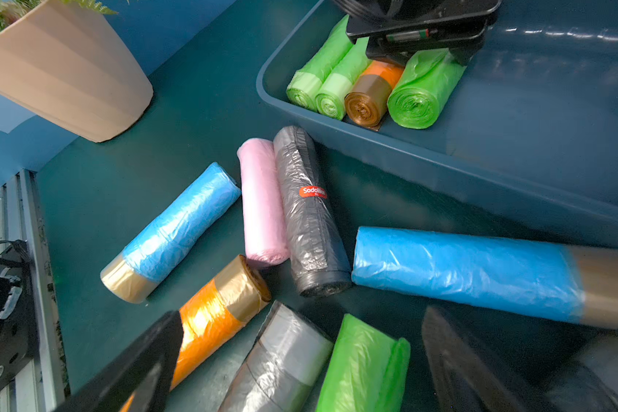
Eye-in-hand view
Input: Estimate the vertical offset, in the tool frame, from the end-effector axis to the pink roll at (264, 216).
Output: 3.7 cm down
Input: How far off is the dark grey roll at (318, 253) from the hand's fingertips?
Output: 9.4 cm
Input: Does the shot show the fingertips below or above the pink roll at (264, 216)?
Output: below
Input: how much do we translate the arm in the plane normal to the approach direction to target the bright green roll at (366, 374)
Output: 4.0 cm right, 7.0 cm down
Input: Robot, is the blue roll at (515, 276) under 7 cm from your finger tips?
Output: no
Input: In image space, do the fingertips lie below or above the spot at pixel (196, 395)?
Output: above
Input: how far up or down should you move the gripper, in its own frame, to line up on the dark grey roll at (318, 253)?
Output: 3.6 cm down
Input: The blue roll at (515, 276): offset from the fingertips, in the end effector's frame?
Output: 12.9 cm right, 2.1 cm down, 4.9 cm forward
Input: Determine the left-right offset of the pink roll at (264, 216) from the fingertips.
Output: 3.1 cm left
